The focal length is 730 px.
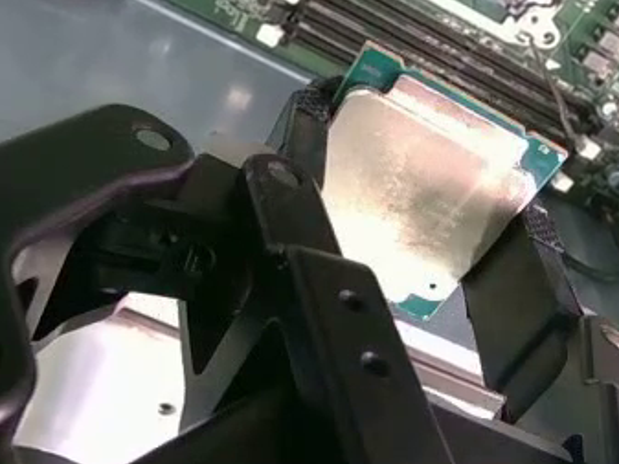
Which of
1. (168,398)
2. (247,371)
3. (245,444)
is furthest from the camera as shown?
(168,398)

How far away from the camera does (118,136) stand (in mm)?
105

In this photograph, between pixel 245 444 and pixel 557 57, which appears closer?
pixel 245 444

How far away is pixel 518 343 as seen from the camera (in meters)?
0.14

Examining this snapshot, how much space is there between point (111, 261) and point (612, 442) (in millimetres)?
72

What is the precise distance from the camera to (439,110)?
142mm

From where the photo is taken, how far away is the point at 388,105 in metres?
0.14

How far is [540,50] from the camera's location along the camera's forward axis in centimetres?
30.7

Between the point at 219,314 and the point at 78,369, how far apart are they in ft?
1.16

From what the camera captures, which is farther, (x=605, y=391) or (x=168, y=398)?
(x=168, y=398)

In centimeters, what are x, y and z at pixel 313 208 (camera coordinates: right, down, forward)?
(0.1, -0.4, 11.0)

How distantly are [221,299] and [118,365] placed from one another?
1.156ft

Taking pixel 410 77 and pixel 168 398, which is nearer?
pixel 410 77

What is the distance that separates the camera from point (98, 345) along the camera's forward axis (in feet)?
1.43

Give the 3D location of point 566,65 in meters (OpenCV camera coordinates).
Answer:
(0.113, -0.073, 0.310)

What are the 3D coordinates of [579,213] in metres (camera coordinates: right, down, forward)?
(0.132, -0.009, 0.347)

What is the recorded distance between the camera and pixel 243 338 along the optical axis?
0.10 m

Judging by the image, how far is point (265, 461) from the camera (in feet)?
0.24

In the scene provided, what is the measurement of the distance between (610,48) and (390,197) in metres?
0.20

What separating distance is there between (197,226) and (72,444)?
1.213 ft

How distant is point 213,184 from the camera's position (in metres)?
0.12

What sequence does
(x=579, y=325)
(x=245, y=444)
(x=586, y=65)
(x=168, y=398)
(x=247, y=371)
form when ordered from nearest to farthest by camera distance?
(x=245, y=444) → (x=247, y=371) → (x=579, y=325) → (x=586, y=65) → (x=168, y=398)

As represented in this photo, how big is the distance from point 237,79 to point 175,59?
0.085 ft
